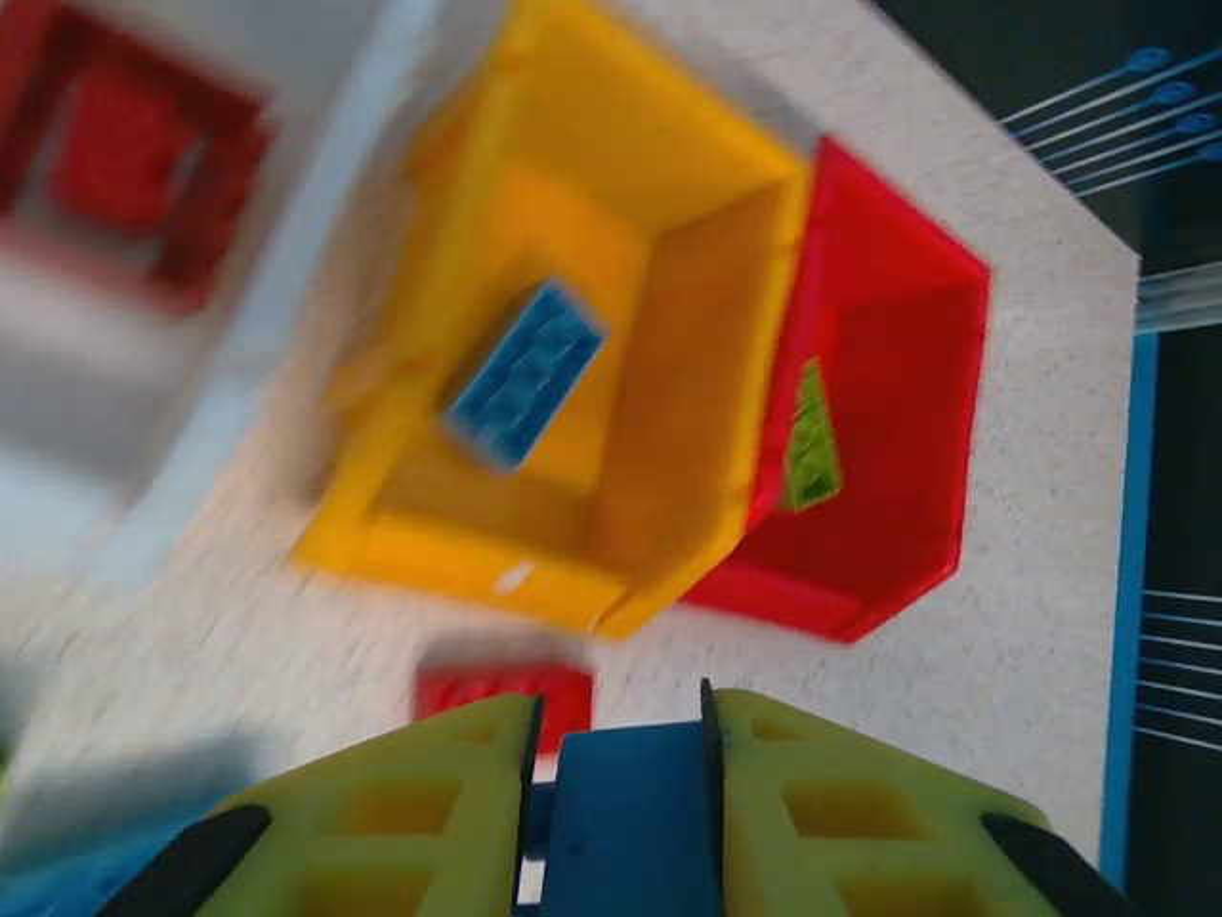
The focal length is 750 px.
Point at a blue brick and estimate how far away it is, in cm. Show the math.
Location: (506, 405)
Endpoints: (493, 351), (563, 400)
Size in pixels = sqrt((563 - 493)**2 + (400 - 351)**2) = 85 px
Physical size ~ 3.0 cm
Depth = focal length * physical size / size in pixels = 750 * 3.0 / 85 = 26.5 cm
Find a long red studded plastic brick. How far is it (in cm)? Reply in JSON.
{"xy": [443, 688], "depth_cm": 24.3}
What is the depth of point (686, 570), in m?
0.243
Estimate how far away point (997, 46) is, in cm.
43.2
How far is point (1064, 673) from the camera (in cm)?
51.7
